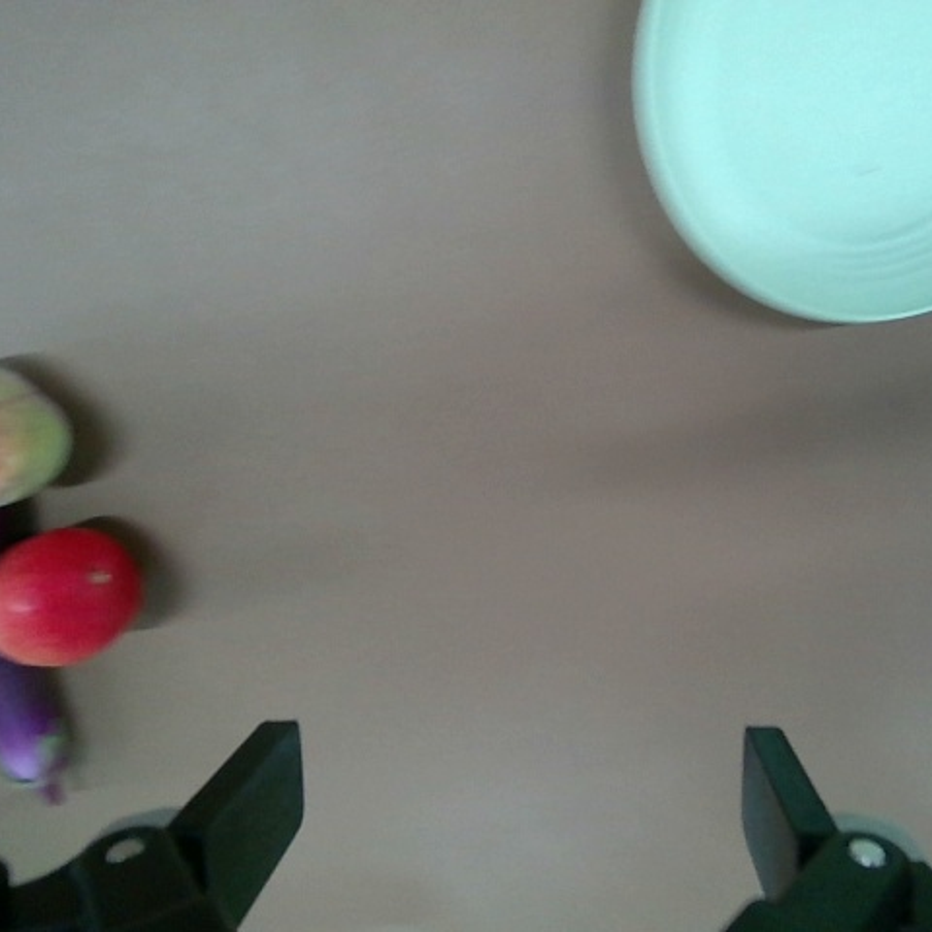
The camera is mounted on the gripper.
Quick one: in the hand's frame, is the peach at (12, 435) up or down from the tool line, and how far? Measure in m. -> It's 0.051 metres up in the gripper's frame.
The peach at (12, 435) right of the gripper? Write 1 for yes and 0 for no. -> 0
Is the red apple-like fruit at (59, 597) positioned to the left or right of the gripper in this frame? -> Going by the photo, left.
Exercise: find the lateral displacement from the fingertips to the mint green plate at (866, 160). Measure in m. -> Estimate: 0.153 metres right.
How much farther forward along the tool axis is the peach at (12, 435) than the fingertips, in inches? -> Approximately 9.0 inches.
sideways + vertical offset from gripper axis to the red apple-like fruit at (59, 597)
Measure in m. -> Move 0.271 metres left and 0.038 metres down.
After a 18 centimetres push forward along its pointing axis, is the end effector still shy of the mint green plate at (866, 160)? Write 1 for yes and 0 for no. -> 1
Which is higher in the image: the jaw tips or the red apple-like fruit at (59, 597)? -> The red apple-like fruit at (59, 597) is higher in the image.
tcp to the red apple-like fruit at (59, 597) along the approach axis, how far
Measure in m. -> 0.243 metres.
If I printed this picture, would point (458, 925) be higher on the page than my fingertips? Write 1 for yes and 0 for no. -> 0.
